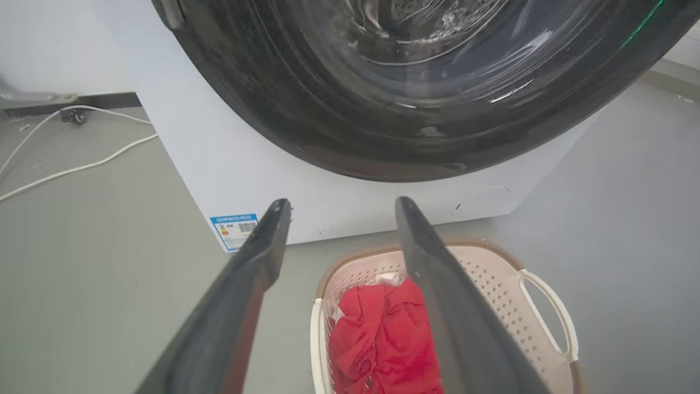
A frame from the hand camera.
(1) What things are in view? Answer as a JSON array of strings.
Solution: ["washing machine", "laundry basket", "red cloth", "white cable", "label sticker", "gripper fingers"]
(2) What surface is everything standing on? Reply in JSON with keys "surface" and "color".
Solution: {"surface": "smooth floor", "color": "grey"}
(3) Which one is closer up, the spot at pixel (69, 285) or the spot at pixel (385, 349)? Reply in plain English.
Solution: In this photo, of the spot at pixel (69, 285) and the spot at pixel (385, 349), the one closer to the camera is the spot at pixel (385, 349).
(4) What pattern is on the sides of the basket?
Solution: Small round holes
